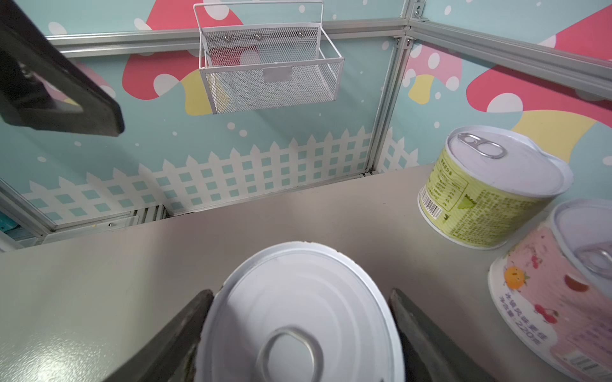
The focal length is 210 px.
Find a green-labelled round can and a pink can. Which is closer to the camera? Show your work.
Green-labelled round can: at (496, 179), depth ≈ 14.1 cm
Pink can: at (551, 277), depth ≈ 11.1 cm
Compare the depths: 11.1 < 14.1
Closer to the camera: pink can
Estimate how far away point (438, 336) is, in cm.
7.3
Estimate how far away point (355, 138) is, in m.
0.734
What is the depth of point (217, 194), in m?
0.711
